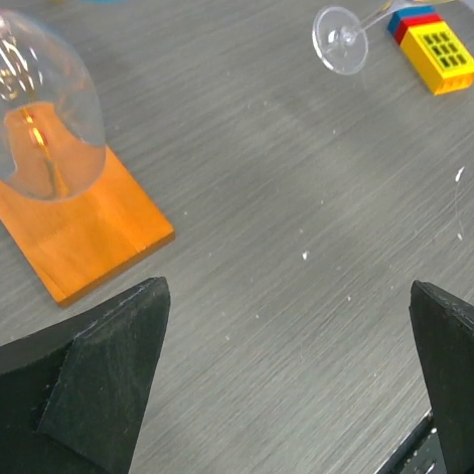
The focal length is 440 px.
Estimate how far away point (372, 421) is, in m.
0.394
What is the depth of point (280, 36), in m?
0.592
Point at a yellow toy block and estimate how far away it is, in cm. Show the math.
Location: (442, 60)
Opposite edges: (418, 26), (461, 87)
Size in pixels = √((461 − 418)² + (87 − 26)²) = 75 px
Physical size ≈ 10.4 cm
Depth = focal length × physical size ÷ size in pixels = 440 × 10.4 ÷ 75 = 61.0 cm
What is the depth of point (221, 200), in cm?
46.5
